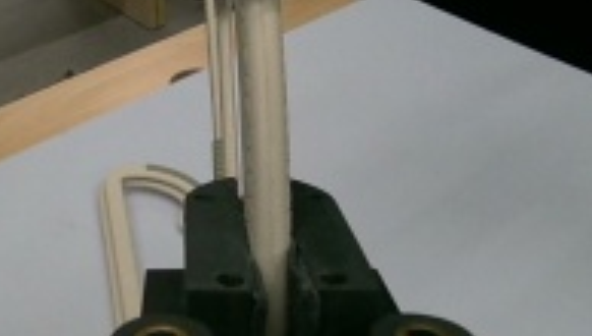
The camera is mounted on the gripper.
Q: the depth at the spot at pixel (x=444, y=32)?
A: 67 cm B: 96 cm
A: A
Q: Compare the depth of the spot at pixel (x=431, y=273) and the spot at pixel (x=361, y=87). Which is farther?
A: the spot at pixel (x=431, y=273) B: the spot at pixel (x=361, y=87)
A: B
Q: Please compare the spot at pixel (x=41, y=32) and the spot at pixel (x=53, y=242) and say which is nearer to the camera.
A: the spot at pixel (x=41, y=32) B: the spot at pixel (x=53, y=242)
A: B
